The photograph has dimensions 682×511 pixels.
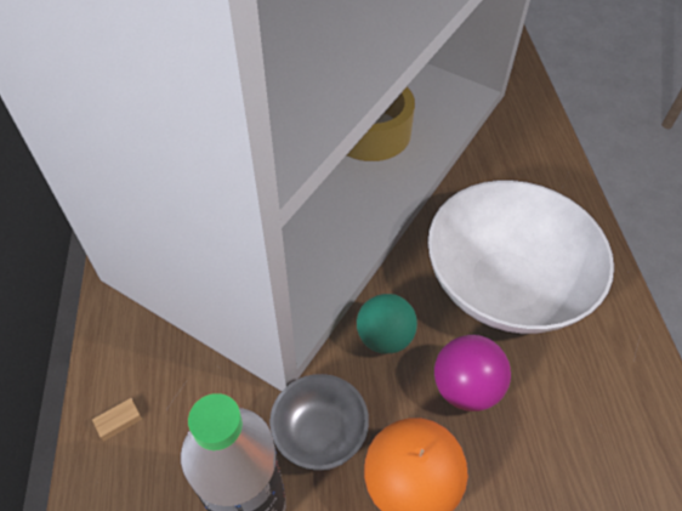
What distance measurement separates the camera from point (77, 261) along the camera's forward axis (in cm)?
141.3

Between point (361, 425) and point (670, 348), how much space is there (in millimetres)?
317

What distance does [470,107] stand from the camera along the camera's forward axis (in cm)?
78.7

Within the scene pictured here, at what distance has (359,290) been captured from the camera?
0.641 m

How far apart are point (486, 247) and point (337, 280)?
0.168m

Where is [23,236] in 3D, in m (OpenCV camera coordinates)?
(-0.599, -0.037, 1.199)

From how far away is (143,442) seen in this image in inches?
21.82

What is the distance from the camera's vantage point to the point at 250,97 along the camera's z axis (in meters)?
0.305

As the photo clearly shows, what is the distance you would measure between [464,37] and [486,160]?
159mm

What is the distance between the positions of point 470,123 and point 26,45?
1.716 ft

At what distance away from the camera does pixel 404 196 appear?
2.297 ft

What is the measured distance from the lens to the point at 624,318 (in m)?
0.631

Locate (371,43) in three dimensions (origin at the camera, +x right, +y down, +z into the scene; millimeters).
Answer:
(24, -166, 492)

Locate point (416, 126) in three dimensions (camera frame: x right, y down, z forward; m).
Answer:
(0.093, -0.157, 0.765)

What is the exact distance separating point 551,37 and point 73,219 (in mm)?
1737

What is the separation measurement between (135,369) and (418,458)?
0.928 ft

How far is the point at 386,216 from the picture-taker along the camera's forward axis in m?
0.682

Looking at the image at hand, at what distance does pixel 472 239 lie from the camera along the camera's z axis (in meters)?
0.672
